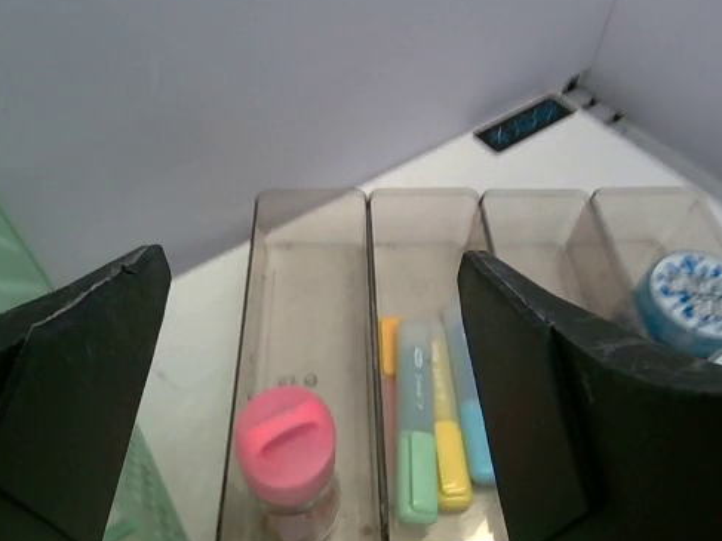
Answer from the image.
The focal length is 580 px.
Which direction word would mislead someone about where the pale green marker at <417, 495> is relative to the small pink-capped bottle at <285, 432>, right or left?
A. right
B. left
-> B
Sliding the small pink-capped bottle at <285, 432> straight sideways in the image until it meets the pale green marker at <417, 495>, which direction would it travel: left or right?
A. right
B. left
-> A
